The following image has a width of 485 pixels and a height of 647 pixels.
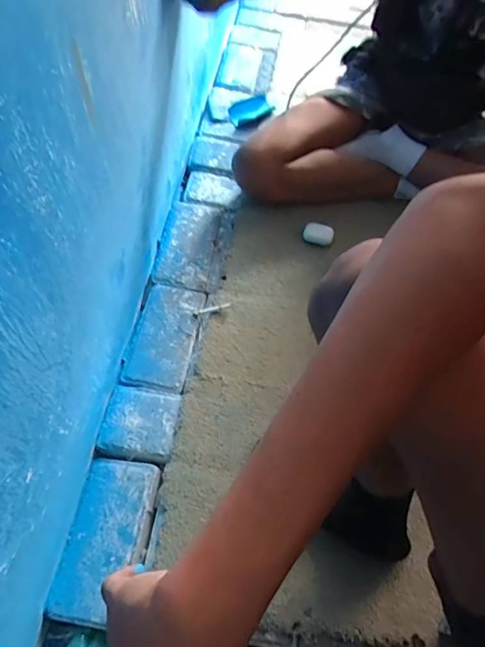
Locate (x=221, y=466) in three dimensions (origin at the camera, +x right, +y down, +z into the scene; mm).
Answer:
(-32, 215, 679)

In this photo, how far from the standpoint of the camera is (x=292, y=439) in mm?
220

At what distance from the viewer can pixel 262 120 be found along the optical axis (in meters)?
1.127

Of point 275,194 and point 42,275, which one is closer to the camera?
point 42,275

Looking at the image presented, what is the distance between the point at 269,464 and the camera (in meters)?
0.217

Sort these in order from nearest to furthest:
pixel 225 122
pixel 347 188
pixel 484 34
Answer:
pixel 484 34 < pixel 347 188 < pixel 225 122

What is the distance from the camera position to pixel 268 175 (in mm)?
952

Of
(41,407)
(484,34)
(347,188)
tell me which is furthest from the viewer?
(347,188)

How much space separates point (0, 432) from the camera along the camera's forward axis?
0.435m

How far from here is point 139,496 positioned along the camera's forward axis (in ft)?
2.171

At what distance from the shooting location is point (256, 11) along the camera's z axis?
4.625 ft

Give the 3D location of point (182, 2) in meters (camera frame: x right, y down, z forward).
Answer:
(-0.103, -0.549, 0.770)

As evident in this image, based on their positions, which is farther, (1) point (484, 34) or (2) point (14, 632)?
(1) point (484, 34)

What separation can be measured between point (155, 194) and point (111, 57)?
0.298 metres

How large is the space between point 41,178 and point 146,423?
0.411m

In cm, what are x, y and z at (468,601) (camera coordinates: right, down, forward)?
(18.9, 23.3, 37.7)

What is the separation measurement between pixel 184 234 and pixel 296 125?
12.88 inches

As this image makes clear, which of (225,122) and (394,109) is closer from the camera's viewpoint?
(394,109)

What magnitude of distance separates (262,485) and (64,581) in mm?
548

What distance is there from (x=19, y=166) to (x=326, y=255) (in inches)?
24.95

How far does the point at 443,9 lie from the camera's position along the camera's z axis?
2.455ft

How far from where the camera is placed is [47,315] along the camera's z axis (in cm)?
50.0

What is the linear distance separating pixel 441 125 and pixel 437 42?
0.724 ft
